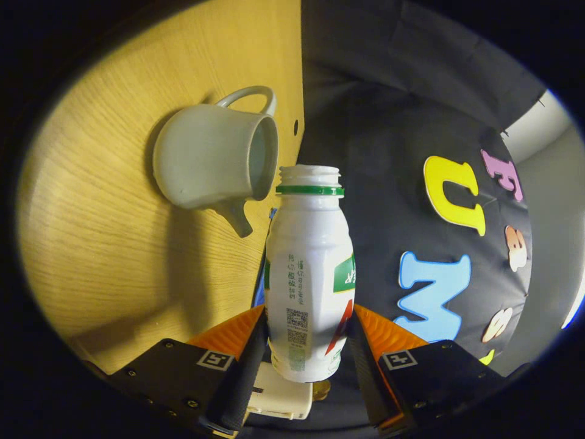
1. Which has more distance from the camera: the point at 394,331 or the point at 391,111?
The point at 391,111 sits farther back.
2. farther from camera: the point at 141,233 than the point at 320,292? True or false?
true
3. Could you estimate how far the point at 334,320 is from the camera?
Approximately 3.8 inches.
